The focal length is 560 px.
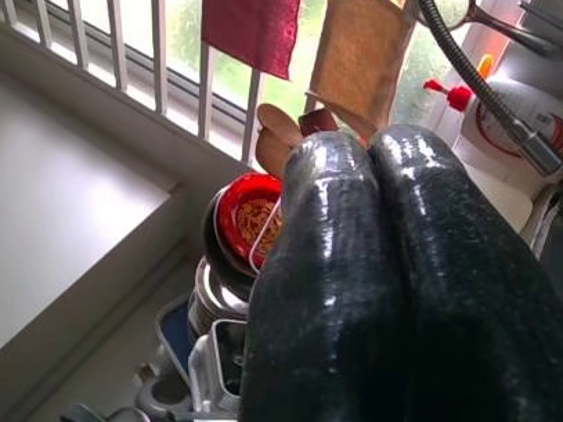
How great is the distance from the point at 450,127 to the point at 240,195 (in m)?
0.336

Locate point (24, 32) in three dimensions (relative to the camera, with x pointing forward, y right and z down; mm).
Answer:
(1128, -527, -367)

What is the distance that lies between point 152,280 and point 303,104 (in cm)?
56.0

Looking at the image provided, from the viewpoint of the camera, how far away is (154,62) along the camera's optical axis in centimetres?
98.8

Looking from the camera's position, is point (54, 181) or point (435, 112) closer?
point (435, 112)

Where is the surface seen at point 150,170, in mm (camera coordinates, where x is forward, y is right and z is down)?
(1135, -268, -83)

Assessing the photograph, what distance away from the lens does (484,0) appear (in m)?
0.598

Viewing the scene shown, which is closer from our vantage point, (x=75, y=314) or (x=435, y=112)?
(x=435, y=112)

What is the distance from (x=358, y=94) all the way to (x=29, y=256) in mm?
645

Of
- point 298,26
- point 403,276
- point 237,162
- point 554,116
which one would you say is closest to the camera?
point 403,276

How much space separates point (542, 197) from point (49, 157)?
3.038ft

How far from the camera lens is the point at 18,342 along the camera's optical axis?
3.083 feet

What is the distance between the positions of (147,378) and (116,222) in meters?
0.336

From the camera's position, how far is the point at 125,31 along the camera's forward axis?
1047 millimetres

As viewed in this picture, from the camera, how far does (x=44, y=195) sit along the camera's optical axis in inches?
42.19

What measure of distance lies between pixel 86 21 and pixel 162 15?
0.238 metres

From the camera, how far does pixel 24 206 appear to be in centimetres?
105.3

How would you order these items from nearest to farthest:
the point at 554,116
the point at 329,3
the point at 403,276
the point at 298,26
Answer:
the point at 403,276, the point at 554,116, the point at 329,3, the point at 298,26

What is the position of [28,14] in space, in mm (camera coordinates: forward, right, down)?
(1151, -531, -413)

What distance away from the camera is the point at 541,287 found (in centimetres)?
6.1

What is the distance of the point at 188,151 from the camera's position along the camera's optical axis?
3.464ft

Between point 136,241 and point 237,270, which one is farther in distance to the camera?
point 136,241

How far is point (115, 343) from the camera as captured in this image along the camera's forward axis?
118.6 cm
